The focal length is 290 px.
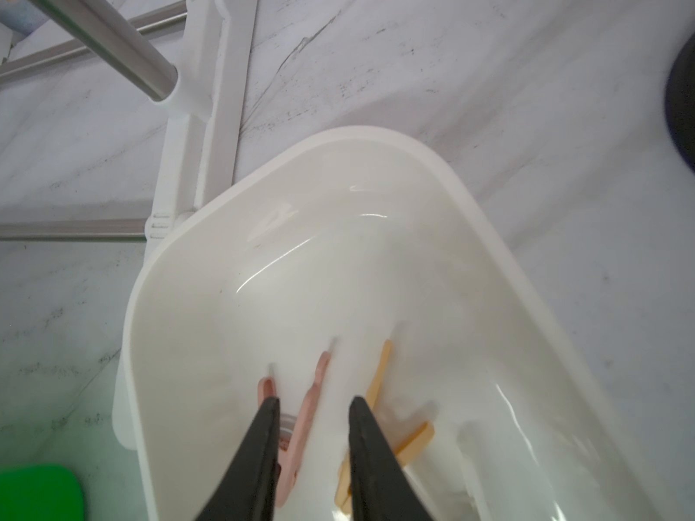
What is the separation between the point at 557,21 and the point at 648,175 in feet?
0.29

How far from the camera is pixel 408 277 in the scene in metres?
0.16

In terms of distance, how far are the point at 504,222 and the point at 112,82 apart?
0.35 metres

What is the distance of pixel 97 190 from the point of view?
23.8 cm

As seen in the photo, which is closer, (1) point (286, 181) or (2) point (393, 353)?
(1) point (286, 181)

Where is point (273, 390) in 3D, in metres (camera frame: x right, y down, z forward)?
(-0.044, 0.070, 0.169)

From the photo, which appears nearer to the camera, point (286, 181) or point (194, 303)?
point (286, 181)

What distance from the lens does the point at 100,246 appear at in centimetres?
22.6

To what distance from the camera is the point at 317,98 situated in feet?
0.64

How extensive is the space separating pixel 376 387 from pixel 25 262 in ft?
1.14

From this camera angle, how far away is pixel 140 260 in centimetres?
21.2

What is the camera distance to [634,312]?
0.14m

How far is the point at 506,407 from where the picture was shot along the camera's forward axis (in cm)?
14.3

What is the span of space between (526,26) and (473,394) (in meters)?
0.18

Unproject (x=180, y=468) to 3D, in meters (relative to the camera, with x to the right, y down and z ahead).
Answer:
(-0.076, 0.087, 0.126)

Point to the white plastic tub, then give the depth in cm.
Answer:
(289, 252), 17.4 cm

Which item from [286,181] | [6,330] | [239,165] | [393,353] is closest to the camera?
[286,181]

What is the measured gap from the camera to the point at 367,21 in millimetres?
195
